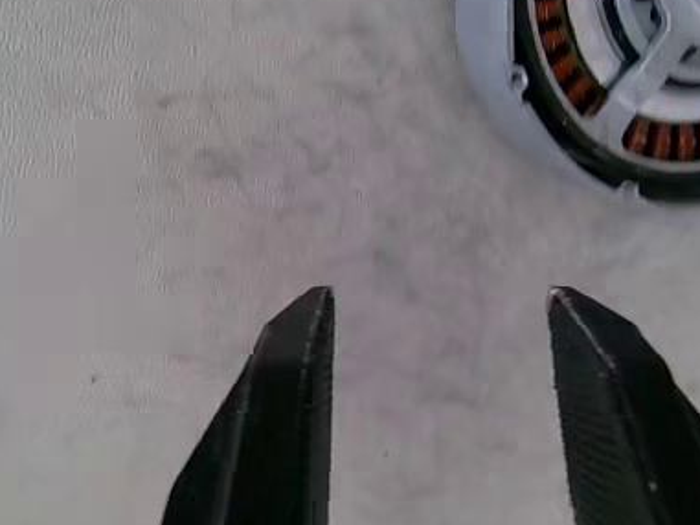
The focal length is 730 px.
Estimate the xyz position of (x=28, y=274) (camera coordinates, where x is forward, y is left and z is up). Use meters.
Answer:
(0.156, 0.069, -0.002)

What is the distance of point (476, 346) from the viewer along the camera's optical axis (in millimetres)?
196

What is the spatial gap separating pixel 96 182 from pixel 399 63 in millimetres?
72

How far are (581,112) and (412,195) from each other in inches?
1.74

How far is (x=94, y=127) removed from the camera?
0.149 metres

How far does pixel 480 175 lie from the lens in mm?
179

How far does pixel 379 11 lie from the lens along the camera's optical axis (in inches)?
6.14

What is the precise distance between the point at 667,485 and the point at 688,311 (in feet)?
0.531

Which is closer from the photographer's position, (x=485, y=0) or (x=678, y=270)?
(x=485, y=0)

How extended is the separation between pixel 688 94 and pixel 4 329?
0.160 meters

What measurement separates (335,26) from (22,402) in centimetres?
11.0

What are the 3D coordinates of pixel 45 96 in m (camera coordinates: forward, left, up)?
(0.145, 0.062, 0.034)

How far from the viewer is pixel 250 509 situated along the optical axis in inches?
2.62

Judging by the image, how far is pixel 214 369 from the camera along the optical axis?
6.93 inches

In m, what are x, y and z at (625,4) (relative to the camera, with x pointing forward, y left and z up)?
(0.146, -0.058, 0.054)

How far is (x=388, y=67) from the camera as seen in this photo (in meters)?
0.162

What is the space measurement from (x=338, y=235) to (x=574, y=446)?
0.093 metres

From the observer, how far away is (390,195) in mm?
175

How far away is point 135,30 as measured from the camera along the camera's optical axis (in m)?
0.145
